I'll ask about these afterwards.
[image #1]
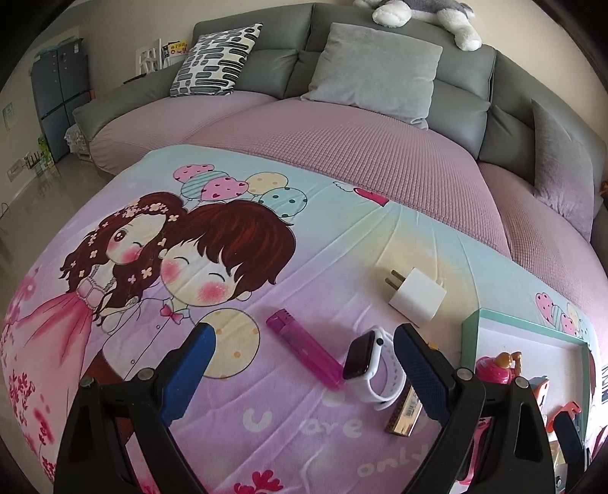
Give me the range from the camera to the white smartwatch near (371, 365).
14.0 centimetres
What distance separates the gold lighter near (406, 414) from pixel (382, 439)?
2.9 centimetres
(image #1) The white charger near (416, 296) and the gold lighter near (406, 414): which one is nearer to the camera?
the gold lighter
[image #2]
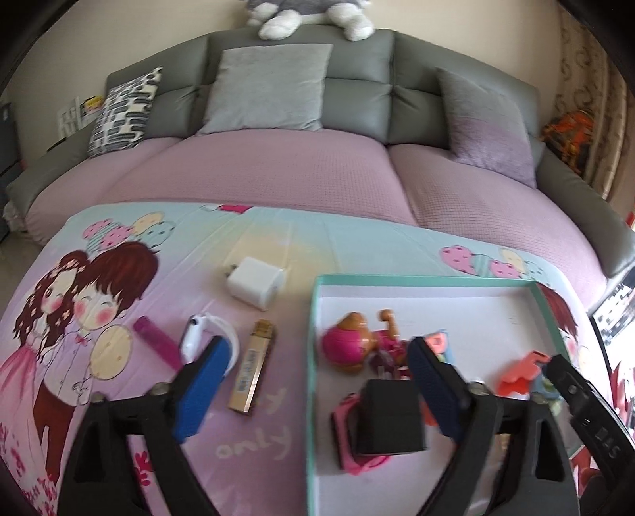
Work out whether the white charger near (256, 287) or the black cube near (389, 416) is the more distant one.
the white charger
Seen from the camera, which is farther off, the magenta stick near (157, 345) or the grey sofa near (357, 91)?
the grey sofa
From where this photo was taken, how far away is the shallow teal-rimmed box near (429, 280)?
22.6 centimetres
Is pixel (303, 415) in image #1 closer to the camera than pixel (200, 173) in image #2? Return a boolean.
true
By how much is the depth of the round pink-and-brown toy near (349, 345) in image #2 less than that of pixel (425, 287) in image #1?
2.7 centimetres
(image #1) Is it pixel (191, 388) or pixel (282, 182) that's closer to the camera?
pixel (191, 388)
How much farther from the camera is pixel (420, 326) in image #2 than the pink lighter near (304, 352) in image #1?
4.5 centimetres
